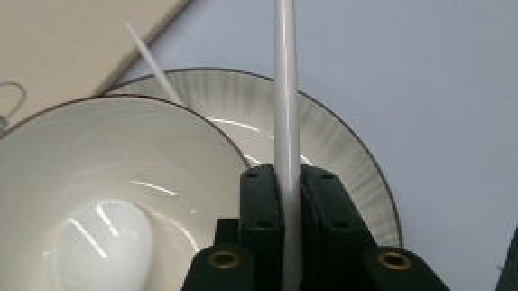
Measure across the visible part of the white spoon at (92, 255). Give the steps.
Real span ≈ 4.6 cm
Opposite edges: (53, 253), (150, 258)
Span in the image = √((150 - 53)² + (258 - 253)²) = 97 px
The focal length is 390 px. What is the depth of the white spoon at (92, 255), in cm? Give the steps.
Depth = focal length · real span / span in the image = 390 · 4.6 / 97 = 18.5 cm
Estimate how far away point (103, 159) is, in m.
0.170
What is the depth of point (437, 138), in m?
0.233
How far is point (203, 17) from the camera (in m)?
0.267
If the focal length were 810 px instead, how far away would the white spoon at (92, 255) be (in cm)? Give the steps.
Depth = focal length · real span / span in the image = 810 · 4.6 / 97 = 38.4 cm
